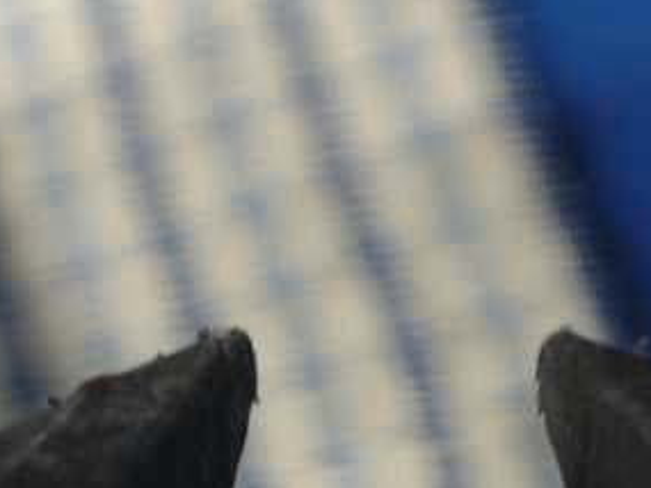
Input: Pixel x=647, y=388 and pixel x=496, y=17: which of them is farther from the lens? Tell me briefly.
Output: Of pixel x=647, y=388 and pixel x=496, y=17, the one sitting further away is pixel x=496, y=17.
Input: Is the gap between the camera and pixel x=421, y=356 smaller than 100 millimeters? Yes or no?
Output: no
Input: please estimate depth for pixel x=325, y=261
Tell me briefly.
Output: Measured from the camera, pixel x=325, y=261 is 211 millimeters away.
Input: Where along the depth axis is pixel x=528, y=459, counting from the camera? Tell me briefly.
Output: Pixel x=528, y=459 has a depth from the camera of 202 millimeters.
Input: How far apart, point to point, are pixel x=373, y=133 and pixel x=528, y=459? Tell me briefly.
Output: distance from pixel x=373, y=133 to pixel x=528, y=459 is roughly 51 millimeters
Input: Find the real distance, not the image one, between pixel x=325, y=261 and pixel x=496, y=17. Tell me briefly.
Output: Pixel x=325, y=261 and pixel x=496, y=17 are 43 millimeters apart.
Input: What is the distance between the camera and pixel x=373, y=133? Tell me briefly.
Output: The distance between the lens and pixel x=373, y=133 is 213 millimeters.
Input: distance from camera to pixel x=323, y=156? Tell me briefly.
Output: Relative to the camera, pixel x=323, y=156 sits at a depth of 214 millimeters.
